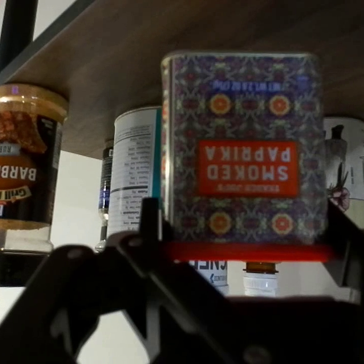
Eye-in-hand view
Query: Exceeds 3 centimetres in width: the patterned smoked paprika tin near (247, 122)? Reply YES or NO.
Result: YES.
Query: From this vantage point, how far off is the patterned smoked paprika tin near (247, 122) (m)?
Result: 0.138
